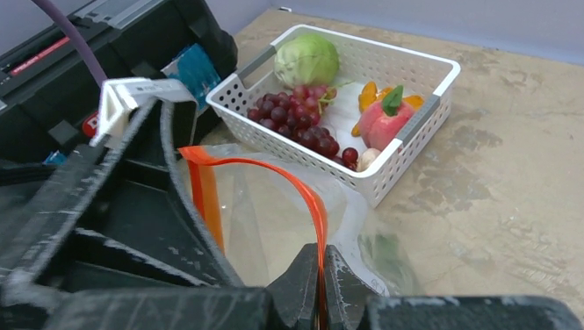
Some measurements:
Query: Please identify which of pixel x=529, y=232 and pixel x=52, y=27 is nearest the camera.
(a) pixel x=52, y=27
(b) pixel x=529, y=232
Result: b
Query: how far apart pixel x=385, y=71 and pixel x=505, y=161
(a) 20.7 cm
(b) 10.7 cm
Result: a
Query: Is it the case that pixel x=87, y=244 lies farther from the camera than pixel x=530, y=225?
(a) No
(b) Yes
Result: a
